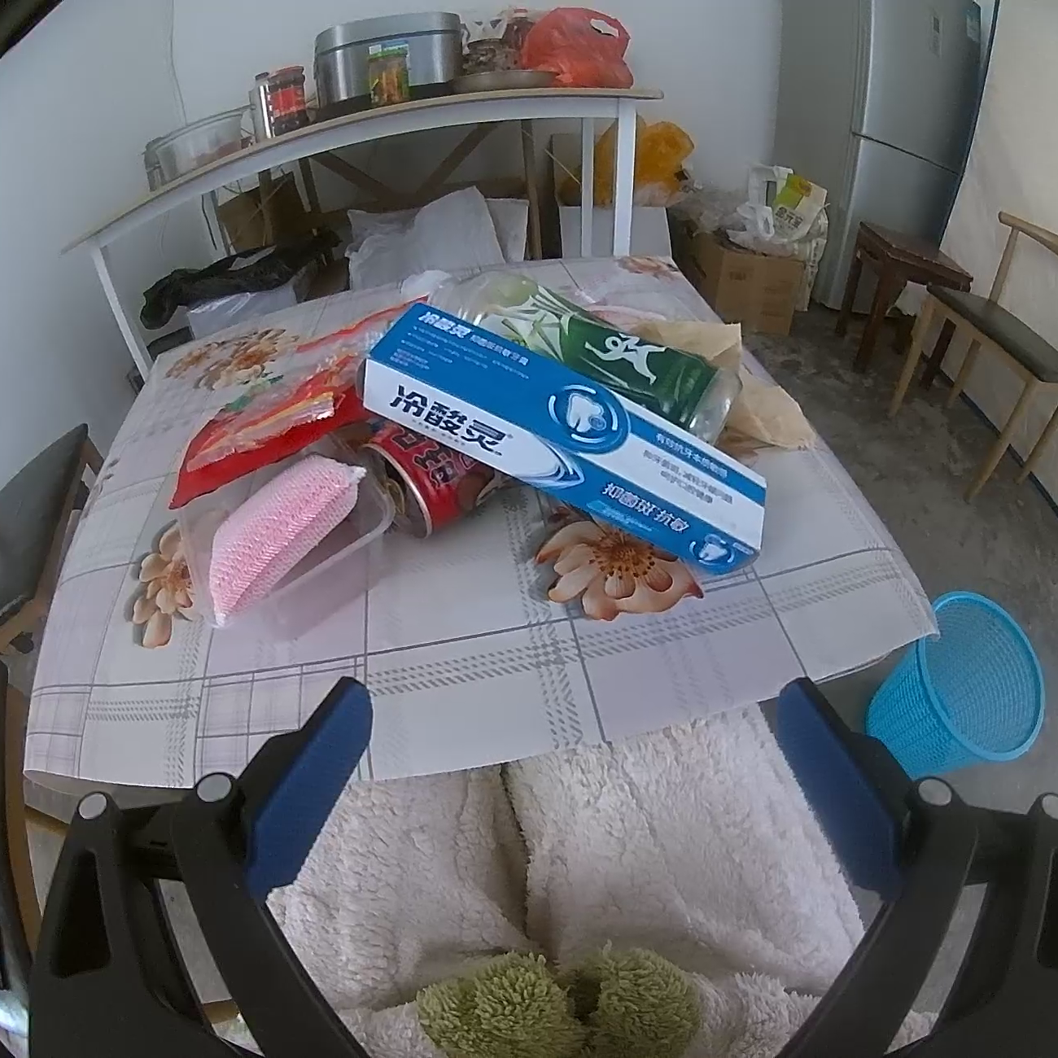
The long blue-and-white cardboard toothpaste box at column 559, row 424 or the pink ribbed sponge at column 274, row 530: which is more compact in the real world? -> the pink ribbed sponge
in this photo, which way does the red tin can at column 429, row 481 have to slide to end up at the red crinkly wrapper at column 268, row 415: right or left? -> left
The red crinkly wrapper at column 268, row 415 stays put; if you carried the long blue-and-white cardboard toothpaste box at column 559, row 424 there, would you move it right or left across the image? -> left
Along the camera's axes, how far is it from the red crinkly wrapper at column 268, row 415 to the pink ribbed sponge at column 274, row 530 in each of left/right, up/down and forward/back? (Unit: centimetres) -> 3.2 cm right, 5.9 cm down and 3.4 cm back
